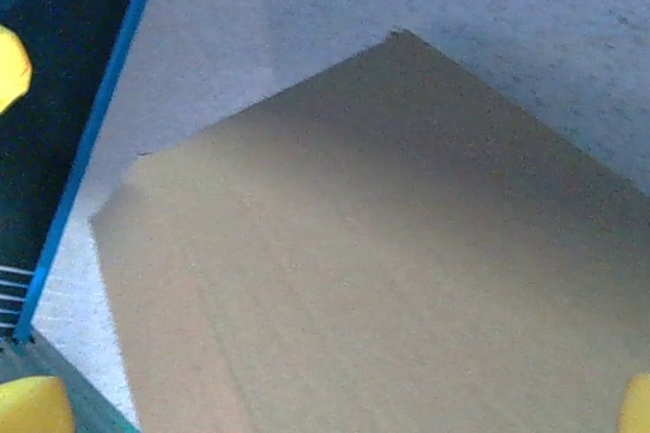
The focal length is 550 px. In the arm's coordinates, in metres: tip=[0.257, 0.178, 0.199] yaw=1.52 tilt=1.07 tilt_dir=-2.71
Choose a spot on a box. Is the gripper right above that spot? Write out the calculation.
Box: at (418, 306)
Where the gripper would land: (560, 420)
Gap right in the picture ≈ -0.037 m
Gap up in the picture ≈ 0.038 m
Picture right, in the arm's axes = (cos(yaw), sin(yaw)) = (cos(1.52), sin(1.52)) = (0.051, 0.999)
Picture up, in the arm's axes = (-sin(yaw), cos(yaw)) = (-0.999, 0.051)
Move = gap right × picture right + gap up × picture up = -0.037 × (0.051, 0.999) + 0.038 × (-0.999, 0.051) = (-0.040, -0.035) m
Goal = tip + move = (0.257, 0.178) + (-0.040, -0.035) = (0.217, 0.143) m
Length of the move = √((-0.040)² + (-0.035)²) = 0.053 m
Lined up (within 0.02 m)? 0.053 ≥ 0.02, so no
